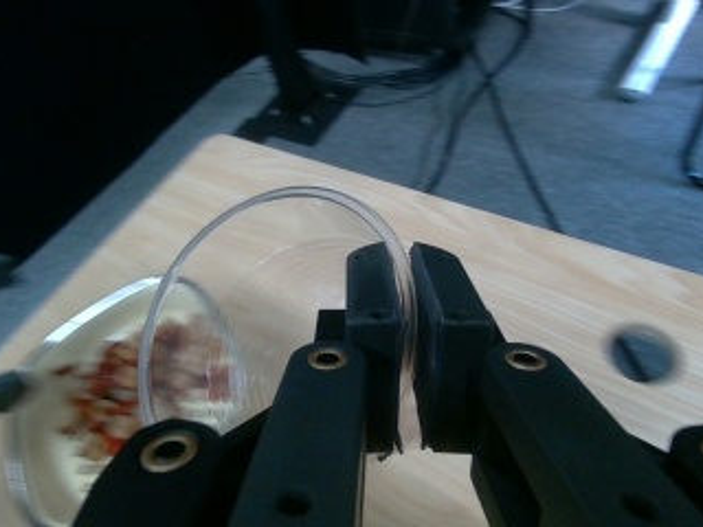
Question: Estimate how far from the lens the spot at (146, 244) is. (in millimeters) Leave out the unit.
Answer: 553

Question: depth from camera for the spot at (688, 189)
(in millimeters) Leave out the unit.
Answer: 1134

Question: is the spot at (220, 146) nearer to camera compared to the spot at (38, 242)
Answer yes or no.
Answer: yes

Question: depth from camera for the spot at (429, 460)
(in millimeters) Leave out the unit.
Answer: 349

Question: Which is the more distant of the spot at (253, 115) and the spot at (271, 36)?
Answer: spot at (253, 115)

